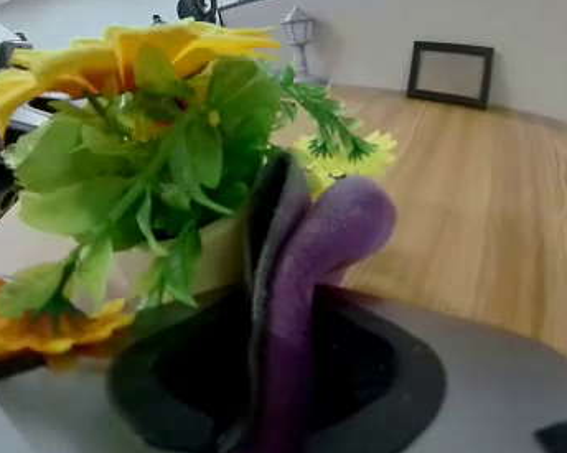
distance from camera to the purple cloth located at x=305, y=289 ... 3.8 inches.
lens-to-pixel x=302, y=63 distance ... 19.8 inches.
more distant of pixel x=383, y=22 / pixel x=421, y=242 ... Pixel x=383, y=22.
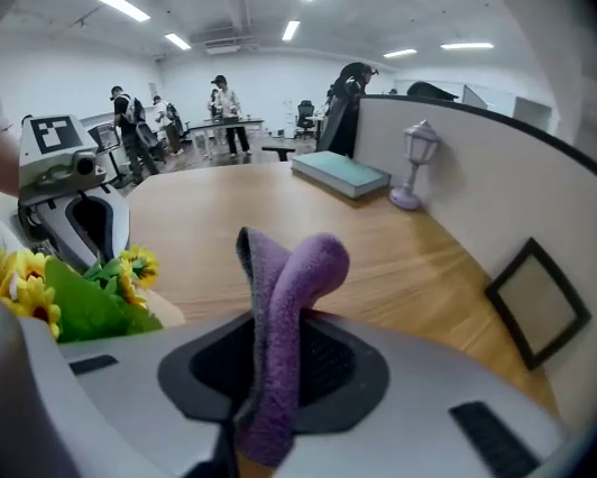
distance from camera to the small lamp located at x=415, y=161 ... 11.9 inches.
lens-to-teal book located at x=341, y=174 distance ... 15.7 inches.
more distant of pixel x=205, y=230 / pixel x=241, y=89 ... Pixel x=241, y=89.
